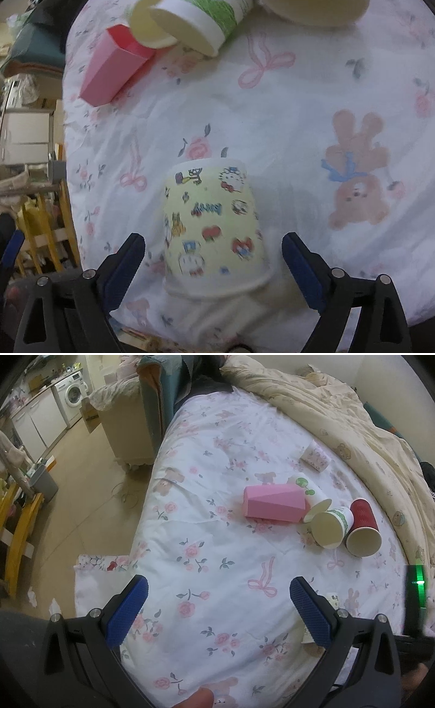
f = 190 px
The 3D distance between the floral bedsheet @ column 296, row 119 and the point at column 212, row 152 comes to 0.07 m.
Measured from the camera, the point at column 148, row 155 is 0.18 m away.
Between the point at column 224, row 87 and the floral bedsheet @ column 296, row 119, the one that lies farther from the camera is the point at column 224, row 87.
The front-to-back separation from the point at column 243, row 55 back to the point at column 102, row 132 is 0.08 m.
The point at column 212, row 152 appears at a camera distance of 0.15 m.
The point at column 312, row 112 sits 0.11 m from the camera.
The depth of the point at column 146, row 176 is 0.18 m.
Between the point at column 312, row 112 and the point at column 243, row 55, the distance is 0.07 m.
